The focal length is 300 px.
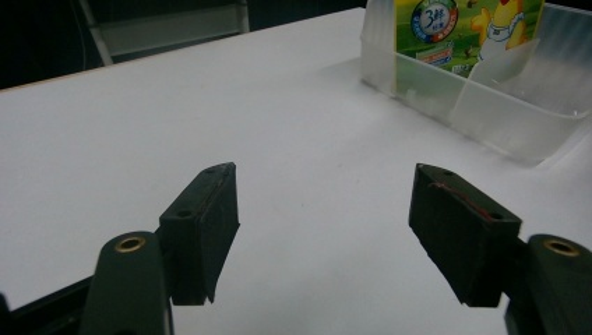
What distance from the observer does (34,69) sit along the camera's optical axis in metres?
1.28

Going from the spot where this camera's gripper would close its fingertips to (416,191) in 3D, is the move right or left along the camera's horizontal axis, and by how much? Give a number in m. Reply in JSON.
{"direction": "right", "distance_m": 0.031}

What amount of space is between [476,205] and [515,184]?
215 millimetres

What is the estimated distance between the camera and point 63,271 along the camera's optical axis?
182 mm

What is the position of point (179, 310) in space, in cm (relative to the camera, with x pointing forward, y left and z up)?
(16.6, 6.4, -7.9)

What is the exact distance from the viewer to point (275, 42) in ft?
1.54

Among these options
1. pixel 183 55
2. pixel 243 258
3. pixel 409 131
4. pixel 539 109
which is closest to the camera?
pixel 243 258

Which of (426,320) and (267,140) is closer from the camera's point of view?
(426,320)

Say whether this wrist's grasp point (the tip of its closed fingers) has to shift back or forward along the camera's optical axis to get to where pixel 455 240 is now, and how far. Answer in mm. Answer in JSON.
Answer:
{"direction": "back", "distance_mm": 34}

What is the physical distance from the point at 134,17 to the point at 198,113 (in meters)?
1.45

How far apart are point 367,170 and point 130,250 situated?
212 millimetres

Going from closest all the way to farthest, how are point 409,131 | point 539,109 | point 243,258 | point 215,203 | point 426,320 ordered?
point 215,203
point 426,320
point 243,258
point 539,109
point 409,131

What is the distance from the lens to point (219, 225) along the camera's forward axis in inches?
3.30

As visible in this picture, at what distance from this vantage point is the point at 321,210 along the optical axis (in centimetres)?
22.1

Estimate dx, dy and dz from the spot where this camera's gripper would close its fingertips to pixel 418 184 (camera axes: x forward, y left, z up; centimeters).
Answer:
(-1.2, -3.1, 0.2)

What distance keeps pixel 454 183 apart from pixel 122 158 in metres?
0.26

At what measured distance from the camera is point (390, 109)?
1.064ft

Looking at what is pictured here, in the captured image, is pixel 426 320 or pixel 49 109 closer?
pixel 426 320

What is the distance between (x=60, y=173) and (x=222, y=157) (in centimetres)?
13.0

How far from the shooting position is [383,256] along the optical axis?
0.19m

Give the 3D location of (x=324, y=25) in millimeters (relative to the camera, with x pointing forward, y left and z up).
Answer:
(534, -50, 251)

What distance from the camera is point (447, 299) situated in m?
0.17

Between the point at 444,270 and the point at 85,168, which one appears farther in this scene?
the point at 85,168

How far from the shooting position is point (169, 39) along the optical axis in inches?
61.27

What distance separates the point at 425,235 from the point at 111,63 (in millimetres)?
1720

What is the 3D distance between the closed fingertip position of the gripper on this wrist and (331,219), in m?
0.11

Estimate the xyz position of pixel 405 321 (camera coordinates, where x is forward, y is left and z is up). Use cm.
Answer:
(16.4, -6.0, -8.4)
